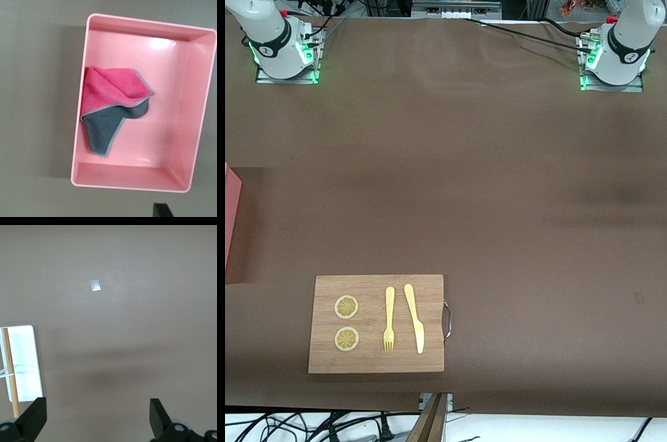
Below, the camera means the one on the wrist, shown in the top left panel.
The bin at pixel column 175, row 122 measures 0.252 meters across.
